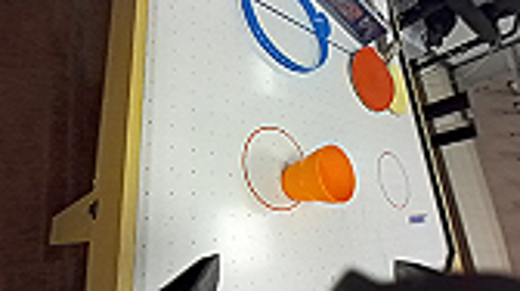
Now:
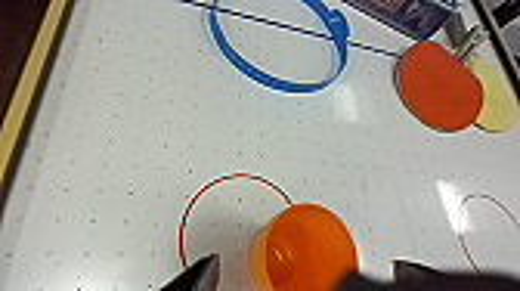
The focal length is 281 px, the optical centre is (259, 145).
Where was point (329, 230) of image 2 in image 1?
[336, 162]
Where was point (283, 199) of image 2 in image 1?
[295, 147]
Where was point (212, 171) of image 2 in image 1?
[255, 123]
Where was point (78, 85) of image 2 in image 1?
[164, 43]
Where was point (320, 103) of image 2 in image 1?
[310, 82]
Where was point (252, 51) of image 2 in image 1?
[269, 34]
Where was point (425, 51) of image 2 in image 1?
[367, 54]
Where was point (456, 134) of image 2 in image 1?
[378, 114]
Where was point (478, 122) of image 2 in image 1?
[390, 107]
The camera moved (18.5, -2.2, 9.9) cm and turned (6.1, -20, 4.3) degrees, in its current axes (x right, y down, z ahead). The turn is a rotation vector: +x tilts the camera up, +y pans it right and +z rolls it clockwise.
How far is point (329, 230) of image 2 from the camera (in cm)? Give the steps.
In image 1: (336, 162)
Lens distortion: small
Corrected for the turn = (336, 162) rotated by (-6.1, 20, -4.3) degrees = (463, 187)
Parallax in x = 463 - 329 = 134 px
Pixels from centre = 463 - 259 = 204 px
Depth = (focal length * move right - pixels from centre * move ahead) / parallax = (281 * 18.5 - 204 * 9.9) / 134 = (5198.5 - 2019.6) / 134 = 3178.9 / 134 = 23.7 cm
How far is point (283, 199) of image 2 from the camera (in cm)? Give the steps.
In image 1: (295, 147)
Lens distortion: small
Corrected for the turn = (295, 147) rotated by (-6.1, 20, -4.3) degrees = (406, 172)
Parallax in x = 406 - 283 = 123 px
Pixels from centre = 406 - 259 = 147 px
Depth = (focal length * move right - pixels from centre * move ahead) / parallax = (281 * 18.5 - 147 * 9.9) / 123 = (5198.5 - 1455.3) / 123 = 3743.2 / 123 = 30.4 cm
